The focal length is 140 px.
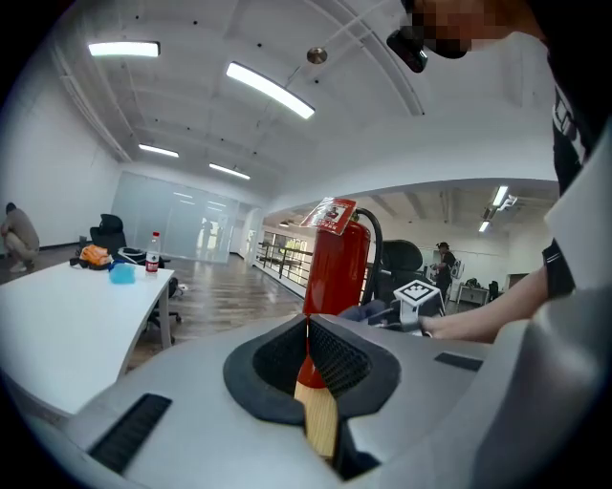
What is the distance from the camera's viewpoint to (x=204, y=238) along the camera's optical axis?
14.235 ft

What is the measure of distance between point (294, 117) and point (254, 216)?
3822 mm

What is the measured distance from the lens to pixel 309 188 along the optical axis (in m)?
3.52

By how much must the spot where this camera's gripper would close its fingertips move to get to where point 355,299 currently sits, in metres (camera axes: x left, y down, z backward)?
(-0.098, 0.069, -0.187)

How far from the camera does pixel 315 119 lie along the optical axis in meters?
2.54

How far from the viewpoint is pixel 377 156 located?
215.8 cm

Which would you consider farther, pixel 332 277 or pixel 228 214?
pixel 228 214

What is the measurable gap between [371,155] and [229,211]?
186.92 inches

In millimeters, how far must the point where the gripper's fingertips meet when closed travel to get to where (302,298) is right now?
3039

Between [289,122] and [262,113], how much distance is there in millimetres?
648

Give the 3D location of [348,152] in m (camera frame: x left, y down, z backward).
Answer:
(-0.867, -1.915, -2.658)

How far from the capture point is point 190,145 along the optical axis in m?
3.36

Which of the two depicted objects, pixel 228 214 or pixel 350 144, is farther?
pixel 228 214

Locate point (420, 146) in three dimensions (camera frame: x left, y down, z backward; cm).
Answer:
(-168.6, -145.4, -157.6)

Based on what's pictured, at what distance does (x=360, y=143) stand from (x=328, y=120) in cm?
87.7

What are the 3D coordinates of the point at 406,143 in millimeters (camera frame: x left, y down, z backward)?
(-1575, -1585, -1736)

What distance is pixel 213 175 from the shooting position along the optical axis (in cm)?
430.0

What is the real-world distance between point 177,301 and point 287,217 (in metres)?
4.41

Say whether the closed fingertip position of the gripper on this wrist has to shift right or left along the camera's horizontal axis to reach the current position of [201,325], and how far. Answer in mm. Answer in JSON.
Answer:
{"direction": "left", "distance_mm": 1220}

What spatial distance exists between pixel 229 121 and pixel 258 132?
81.7 centimetres

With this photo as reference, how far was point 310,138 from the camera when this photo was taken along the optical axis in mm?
3131

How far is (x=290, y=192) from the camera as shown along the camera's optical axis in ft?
13.97

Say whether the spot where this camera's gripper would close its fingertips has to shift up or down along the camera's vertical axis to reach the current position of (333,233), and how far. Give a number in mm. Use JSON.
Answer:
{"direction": "up", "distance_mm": 75}

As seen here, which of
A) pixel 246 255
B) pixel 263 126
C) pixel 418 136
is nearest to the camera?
pixel 418 136

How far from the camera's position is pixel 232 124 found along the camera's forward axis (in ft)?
9.28

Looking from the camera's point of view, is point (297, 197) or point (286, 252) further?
point (286, 252)

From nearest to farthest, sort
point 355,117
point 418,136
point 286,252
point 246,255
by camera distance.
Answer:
point 418,136 → point 355,117 → point 286,252 → point 246,255
